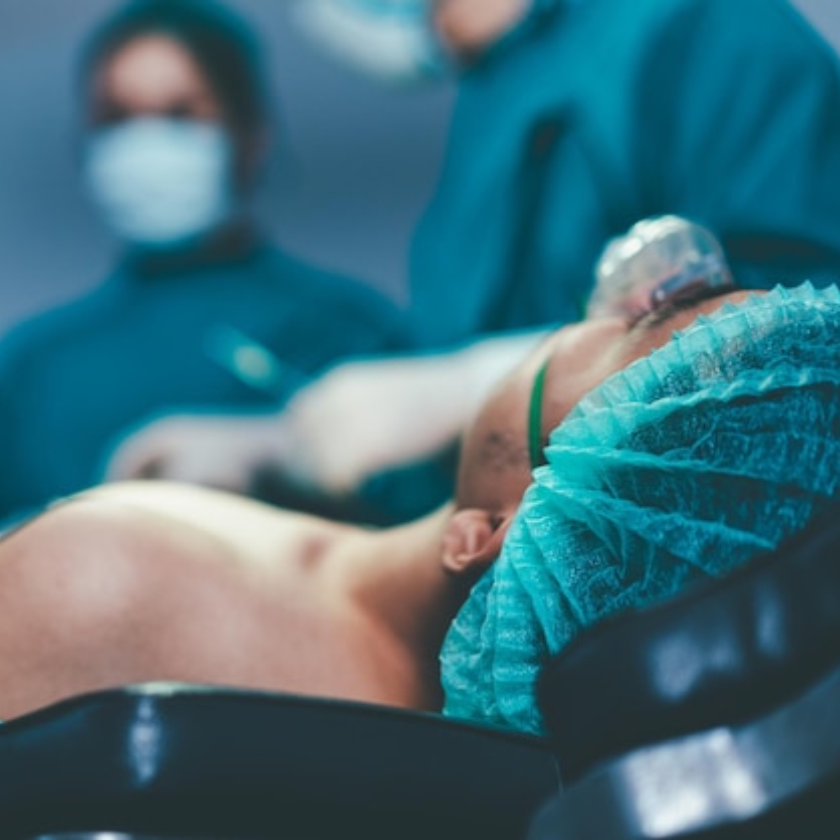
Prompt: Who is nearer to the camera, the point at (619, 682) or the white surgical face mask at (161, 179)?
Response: point at (619, 682)

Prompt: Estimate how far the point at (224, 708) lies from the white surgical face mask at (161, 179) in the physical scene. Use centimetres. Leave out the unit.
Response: 113.7

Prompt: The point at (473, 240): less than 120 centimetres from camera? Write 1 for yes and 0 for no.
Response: 0

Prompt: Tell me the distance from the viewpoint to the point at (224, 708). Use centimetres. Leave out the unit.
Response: 83.5

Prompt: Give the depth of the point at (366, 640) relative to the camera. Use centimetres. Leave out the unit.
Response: 101.4

